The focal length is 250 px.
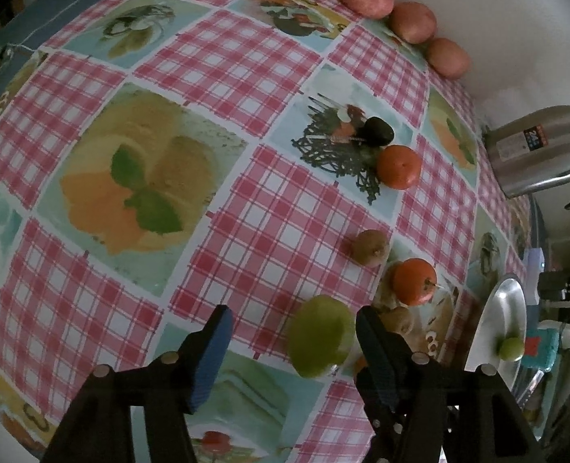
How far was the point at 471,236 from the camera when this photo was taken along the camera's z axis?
9.09 inches

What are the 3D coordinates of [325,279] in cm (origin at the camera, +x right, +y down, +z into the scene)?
(2.7, 3.2, 16.2)

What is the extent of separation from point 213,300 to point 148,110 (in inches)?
5.35

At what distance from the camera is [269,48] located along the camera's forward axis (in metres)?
0.18

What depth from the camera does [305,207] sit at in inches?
6.53

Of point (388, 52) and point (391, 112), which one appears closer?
point (391, 112)

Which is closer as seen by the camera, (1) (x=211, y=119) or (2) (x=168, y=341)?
(2) (x=168, y=341)

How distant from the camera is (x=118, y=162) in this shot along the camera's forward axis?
0.13 meters

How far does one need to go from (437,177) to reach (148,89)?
276 mm

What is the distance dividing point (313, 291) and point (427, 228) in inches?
5.11

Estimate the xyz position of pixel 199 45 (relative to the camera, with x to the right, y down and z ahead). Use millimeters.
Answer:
(-74, -160, 159)

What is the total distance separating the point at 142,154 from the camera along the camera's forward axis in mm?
135

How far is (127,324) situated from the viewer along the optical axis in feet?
0.38

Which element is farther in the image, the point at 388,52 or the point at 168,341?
the point at 388,52

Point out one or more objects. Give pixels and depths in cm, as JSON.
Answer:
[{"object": "green mango", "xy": [322, 335], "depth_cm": 12.4}, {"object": "kiwi", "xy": [399, 319], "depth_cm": 15.6}]

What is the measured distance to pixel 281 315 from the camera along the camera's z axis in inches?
5.86

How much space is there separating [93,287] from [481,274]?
1.224 feet

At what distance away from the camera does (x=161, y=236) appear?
0.435ft
